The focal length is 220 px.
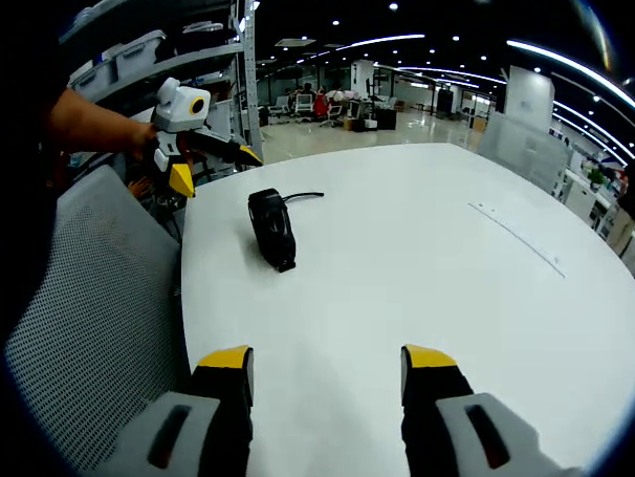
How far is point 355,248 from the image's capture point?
1.052 feet

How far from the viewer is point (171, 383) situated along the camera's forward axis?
6.30 inches

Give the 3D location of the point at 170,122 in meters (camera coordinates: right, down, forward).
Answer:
(-0.203, -0.159, 0.222)

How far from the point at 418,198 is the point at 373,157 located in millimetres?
279

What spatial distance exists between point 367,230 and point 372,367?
223mm

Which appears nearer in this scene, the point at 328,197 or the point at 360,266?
the point at 360,266

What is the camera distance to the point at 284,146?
3.404 meters

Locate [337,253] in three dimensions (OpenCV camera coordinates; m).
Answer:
(0.029, 0.021, 0.314)

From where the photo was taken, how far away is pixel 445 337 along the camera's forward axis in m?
0.198

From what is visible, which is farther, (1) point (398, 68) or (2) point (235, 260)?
(1) point (398, 68)

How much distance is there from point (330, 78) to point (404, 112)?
2357mm

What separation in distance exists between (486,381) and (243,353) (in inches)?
9.39

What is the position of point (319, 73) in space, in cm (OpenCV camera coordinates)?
(-1.8, -469.4, 504.9)

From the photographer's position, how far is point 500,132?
74.4 cm

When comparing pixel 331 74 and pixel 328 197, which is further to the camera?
pixel 331 74

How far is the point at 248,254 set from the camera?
0.321 m

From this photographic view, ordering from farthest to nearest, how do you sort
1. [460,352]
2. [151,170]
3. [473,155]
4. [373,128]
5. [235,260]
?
[373,128] > [473,155] > [235,260] > [151,170] > [460,352]

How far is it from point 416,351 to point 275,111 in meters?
6.009

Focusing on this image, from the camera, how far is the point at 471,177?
1.841 feet

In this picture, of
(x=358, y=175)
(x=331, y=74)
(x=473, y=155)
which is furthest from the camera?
(x=331, y=74)

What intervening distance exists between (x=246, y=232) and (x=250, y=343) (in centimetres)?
20.4

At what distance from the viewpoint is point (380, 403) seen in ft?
0.502

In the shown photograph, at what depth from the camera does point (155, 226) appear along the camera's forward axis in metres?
0.303
